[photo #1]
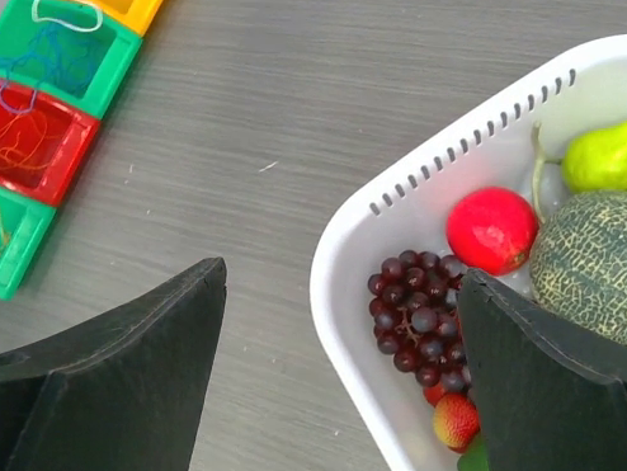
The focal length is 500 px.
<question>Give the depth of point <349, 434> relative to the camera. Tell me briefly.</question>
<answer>The range from the camera to point <349, 434> is 47.8cm.</answer>
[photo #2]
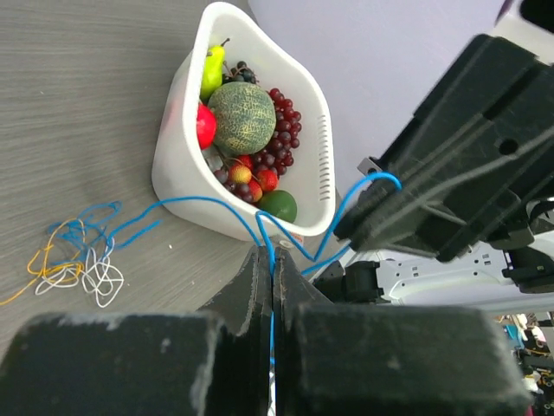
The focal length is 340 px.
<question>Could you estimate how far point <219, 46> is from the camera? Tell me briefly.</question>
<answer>Point <219, 46> lies at roughly 56.7cm from the camera.</answer>
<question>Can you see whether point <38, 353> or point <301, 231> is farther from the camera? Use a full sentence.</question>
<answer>Of point <38, 353> and point <301, 231>, the camera is farther from point <301, 231>.</answer>
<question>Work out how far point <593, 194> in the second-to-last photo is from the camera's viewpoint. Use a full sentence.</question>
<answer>Along the camera's viewing axis, point <593, 194> in the second-to-last photo is 36.4cm out.</answer>
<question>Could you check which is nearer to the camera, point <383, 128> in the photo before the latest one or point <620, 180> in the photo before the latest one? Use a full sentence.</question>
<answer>Of point <383, 128> in the photo before the latest one and point <620, 180> in the photo before the latest one, the lower depth value goes to point <620, 180> in the photo before the latest one.</answer>
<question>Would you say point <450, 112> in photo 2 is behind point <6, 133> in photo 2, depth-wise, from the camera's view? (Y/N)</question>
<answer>N</answer>
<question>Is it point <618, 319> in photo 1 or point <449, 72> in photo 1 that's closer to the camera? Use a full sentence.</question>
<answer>Weighing point <618, 319> in photo 1 against point <449, 72> in photo 1 for camera distance, the nearer is point <618, 319> in photo 1.</answer>
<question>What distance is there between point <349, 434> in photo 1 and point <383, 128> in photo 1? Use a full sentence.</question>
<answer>The real-world distance between point <349, 434> in photo 1 and point <383, 128> in photo 1 is approximately 31.6cm.</answer>
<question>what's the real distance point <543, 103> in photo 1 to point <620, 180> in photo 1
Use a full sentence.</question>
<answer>The segment joining point <543, 103> in photo 1 and point <620, 180> in photo 1 has a length of 10.1cm.</answer>
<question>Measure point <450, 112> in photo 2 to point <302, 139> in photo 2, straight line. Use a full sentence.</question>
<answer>The vector from point <450, 112> in photo 2 to point <302, 139> in photo 2 has a length of 50.9cm.</answer>
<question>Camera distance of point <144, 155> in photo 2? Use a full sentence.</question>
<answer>The z-distance from the camera to point <144, 155> in photo 2 is 50.1cm.</answer>
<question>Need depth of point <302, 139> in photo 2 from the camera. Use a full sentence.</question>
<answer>The distance between the lens and point <302, 139> in photo 2 is 65.3cm.</answer>
